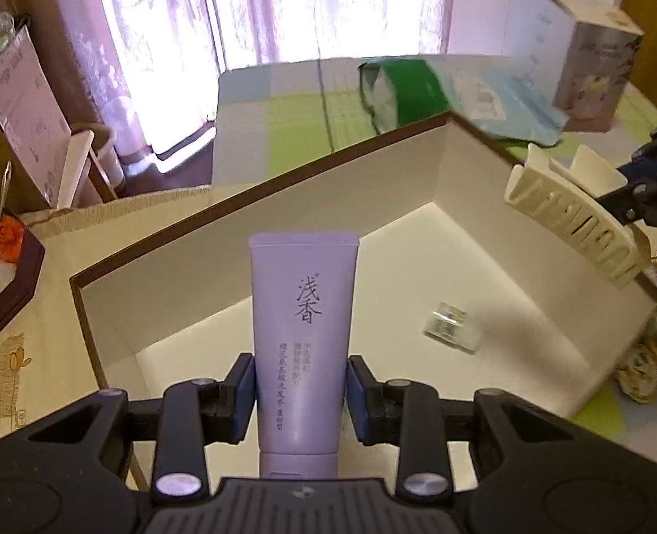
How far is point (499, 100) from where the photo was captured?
50.2 cm

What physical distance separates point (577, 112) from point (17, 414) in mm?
1014

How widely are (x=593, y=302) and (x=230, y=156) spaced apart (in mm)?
419

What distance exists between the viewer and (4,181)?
28.05 inches

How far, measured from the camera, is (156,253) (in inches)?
10.73

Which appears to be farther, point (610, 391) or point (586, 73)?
point (586, 73)

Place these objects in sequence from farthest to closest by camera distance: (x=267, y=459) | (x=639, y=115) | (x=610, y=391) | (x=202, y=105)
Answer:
(x=202, y=105) → (x=639, y=115) → (x=610, y=391) → (x=267, y=459)

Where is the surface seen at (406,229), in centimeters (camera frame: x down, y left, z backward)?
(-3.7, -7.8, -41.5)

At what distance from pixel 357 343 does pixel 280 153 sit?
25.6 centimetres

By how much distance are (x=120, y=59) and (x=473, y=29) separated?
4.141 ft

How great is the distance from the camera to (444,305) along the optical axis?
1.106 ft

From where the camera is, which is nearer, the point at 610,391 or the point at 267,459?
the point at 267,459

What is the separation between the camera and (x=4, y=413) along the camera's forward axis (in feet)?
1.805

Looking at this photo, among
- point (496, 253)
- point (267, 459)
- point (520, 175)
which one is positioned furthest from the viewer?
point (496, 253)

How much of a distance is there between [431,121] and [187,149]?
148.7 cm

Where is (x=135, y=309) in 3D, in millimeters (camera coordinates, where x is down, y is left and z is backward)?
(33, 147, -297)

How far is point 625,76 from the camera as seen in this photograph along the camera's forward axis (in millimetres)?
444

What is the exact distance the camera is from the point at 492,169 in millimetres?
342

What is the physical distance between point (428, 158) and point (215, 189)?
23.2cm

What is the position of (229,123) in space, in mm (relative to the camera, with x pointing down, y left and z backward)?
(-191, 130, -525)

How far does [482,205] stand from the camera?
37.6 cm

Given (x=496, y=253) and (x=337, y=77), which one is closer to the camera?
(x=496, y=253)

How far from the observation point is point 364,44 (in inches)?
56.79
